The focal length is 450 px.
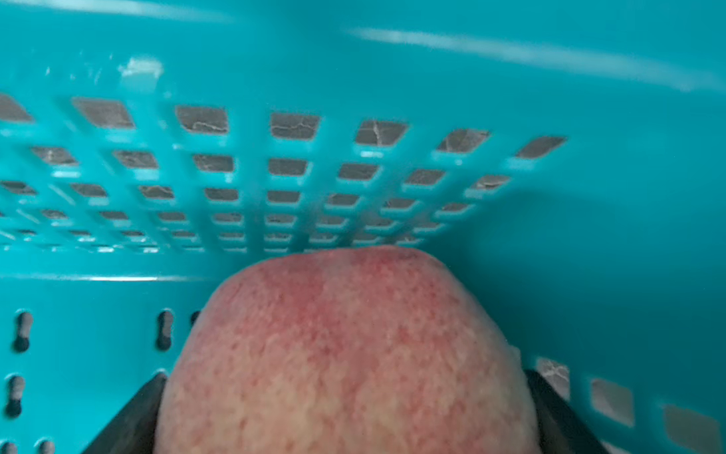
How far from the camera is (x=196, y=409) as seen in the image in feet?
0.25

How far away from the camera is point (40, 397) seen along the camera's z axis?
0.399ft

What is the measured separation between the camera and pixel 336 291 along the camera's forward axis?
8.0cm

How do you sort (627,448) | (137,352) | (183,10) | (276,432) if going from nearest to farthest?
(183,10) → (276,432) → (627,448) → (137,352)

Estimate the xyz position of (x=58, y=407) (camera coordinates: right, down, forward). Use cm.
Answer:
(-8.2, 4.4, 12.3)

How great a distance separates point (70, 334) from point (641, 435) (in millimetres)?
134

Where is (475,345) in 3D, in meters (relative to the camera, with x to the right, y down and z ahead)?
(0.019, 0.018, 0.079)

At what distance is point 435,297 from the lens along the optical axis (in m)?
0.08

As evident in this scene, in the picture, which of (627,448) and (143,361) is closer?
(627,448)

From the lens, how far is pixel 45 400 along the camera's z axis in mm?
122

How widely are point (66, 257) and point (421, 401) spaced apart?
101 millimetres

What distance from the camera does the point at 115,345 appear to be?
0.13m

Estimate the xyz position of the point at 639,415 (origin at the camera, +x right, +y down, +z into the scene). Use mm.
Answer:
(50, 31, 89)

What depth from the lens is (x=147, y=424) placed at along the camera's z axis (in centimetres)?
9.0

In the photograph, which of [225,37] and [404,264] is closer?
[225,37]

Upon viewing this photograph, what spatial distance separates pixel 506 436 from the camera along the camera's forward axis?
0.08m

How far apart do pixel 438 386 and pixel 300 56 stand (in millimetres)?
53

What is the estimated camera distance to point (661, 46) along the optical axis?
0.145 feet

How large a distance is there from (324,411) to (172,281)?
0.248ft

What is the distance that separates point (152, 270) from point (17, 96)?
8.4cm

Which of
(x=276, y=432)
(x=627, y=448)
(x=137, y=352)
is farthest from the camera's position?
(x=137, y=352)

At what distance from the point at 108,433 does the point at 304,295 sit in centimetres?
4.3
